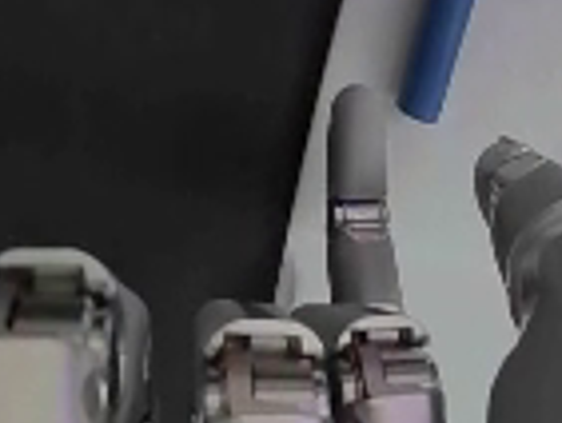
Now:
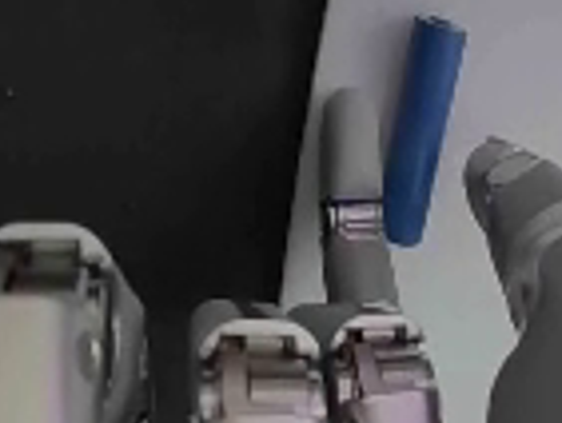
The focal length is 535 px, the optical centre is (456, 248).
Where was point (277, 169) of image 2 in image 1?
[311, 43]
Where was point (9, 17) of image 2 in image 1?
out of view
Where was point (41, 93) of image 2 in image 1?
out of view
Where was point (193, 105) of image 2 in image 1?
out of view
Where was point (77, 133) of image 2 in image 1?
out of view
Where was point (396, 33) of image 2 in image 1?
out of view
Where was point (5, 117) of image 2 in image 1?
out of view
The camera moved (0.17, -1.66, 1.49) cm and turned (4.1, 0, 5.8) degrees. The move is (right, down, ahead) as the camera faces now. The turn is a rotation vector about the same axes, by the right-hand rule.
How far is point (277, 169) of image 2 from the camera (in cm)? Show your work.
Same point in image 1: (311, 43)
Lens distortion: too large to triangulate
Depth ≈ 14.5 cm
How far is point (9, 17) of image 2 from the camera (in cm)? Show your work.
Same point in image 1: out of view, so can't triangulate
Depth ≈ 9.9 cm
